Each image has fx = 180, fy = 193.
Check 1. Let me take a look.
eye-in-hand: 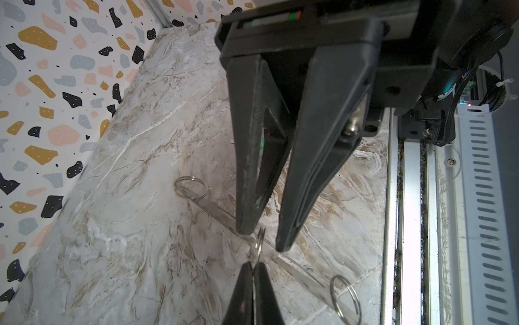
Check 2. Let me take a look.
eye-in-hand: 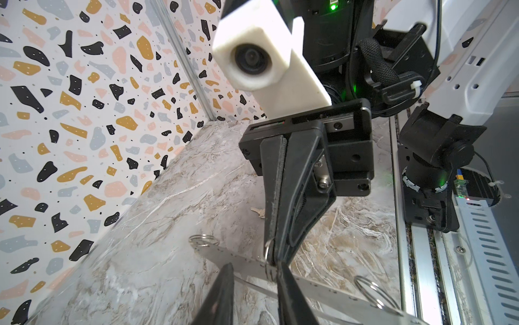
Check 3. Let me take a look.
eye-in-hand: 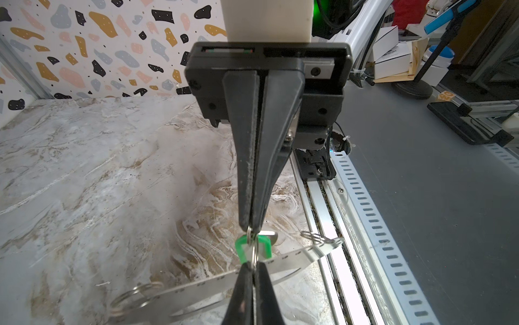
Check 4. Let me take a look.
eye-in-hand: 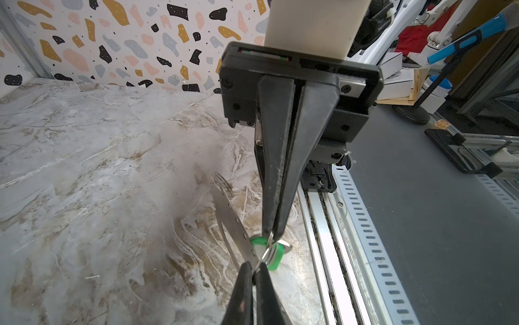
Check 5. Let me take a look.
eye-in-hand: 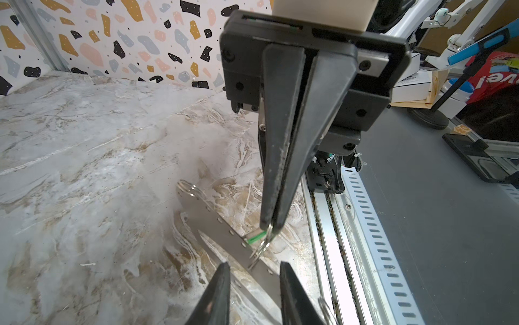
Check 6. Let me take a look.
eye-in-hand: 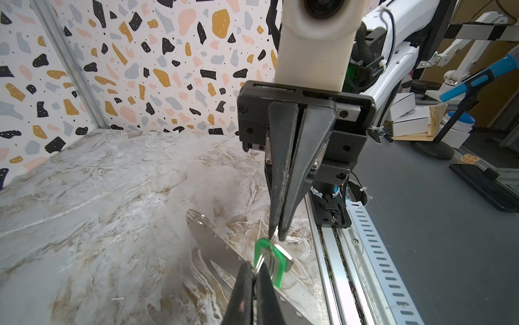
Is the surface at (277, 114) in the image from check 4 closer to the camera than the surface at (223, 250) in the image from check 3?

Yep.

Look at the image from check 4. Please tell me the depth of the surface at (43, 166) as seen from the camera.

0.338 metres.

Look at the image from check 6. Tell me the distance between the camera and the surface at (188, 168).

0.500 metres.

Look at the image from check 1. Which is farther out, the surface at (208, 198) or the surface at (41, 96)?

The surface at (41, 96).

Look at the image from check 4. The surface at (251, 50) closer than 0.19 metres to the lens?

Yep.

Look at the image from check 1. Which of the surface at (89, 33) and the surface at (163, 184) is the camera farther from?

The surface at (89, 33).

